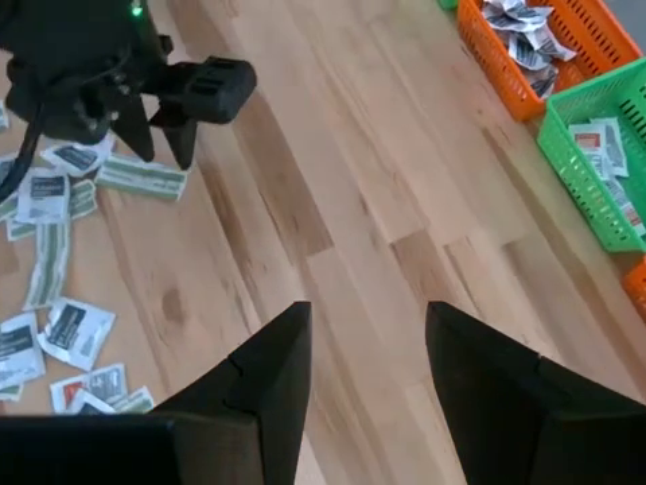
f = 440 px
> What distance separates the surface at (536,160) from the camera in inches? Round it. Reply in plain English.
16 inches, roughly.
> What's the distance to the surface at (489,186) from the camera position in inches? Round it. Reply in plain English.
Looks like 16 inches.
> What's the distance to the surface at (626,76) from the camera position in inches? Round it. Reply in plain English.
15 inches from the camera.
> In this picture, how far from the camera is the surface at (294,373) in inches? Round it. Reply in plain English.
Looks like 3 inches.
> Check whether the distance from the camera to the surface at (115,125) is below 8.9 inches.
no
> Camera-to-surface at (277,125) range in inches? Round it. Reply in plain English.
The depth is 17 inches.
> Could you estimate how far the surface at (197,69) is from the camera in inches? Round it. Reply in plain English.
I'd say 12 inches.
> Estimate the true distance between the surface at (115,125) and the surface at (489,186). (Unit: inches) Round it. Reply in plain English.
roughly 13 inches
